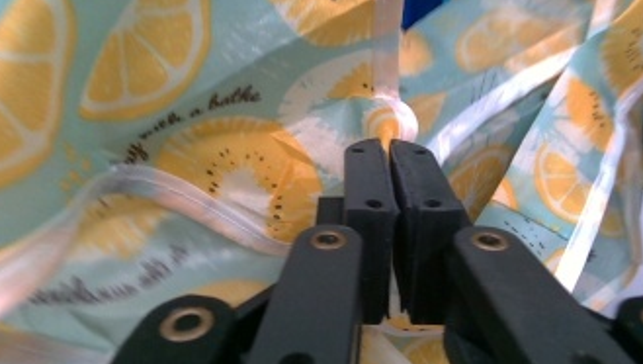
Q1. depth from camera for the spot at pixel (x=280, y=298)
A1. 6.1 cm

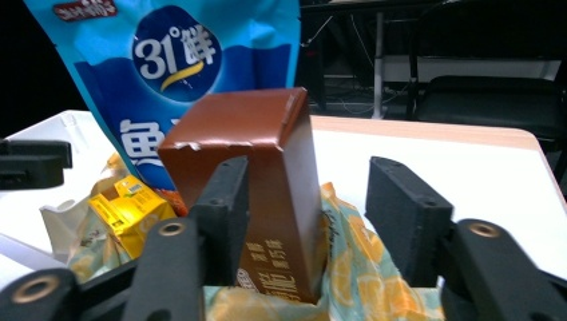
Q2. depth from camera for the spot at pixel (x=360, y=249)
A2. 21.0 cm

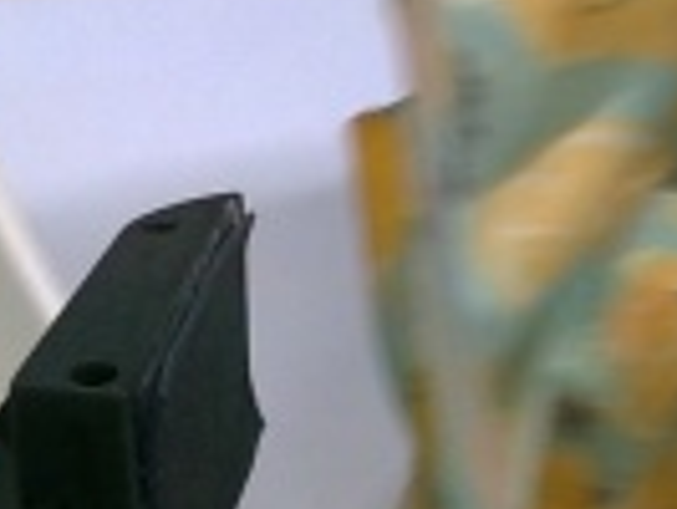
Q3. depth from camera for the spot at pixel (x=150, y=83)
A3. 36.6 cm

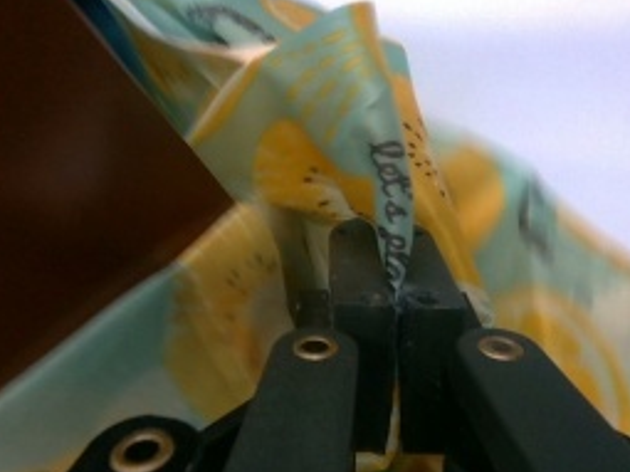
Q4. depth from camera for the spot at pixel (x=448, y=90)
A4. 18.9 cm

